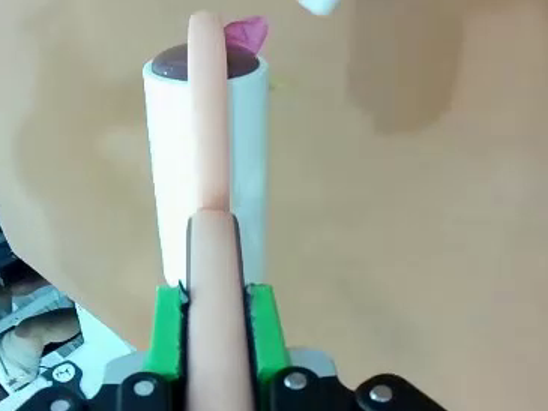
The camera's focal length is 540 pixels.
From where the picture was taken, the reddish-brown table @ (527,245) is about 27.0 centimetres away.
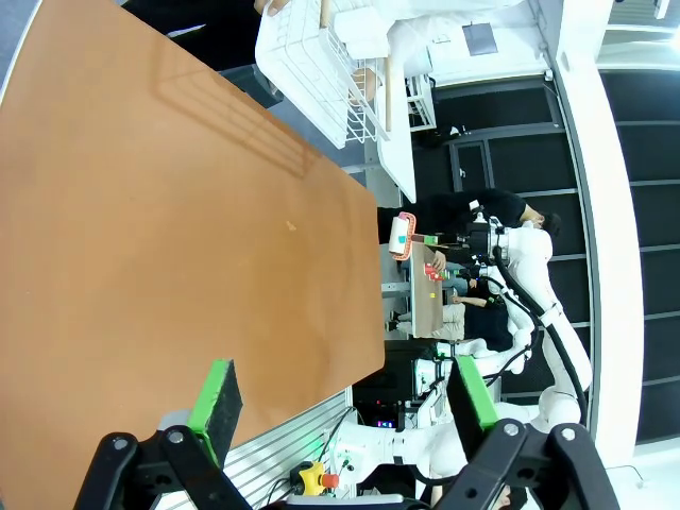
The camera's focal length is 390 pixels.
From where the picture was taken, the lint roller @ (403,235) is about 107.7 centimetres away.
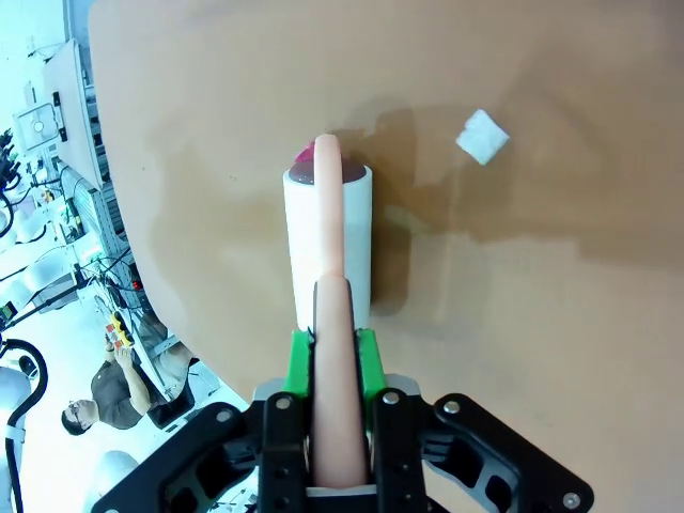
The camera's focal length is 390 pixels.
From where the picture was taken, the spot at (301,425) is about 9.7 centimetres away.
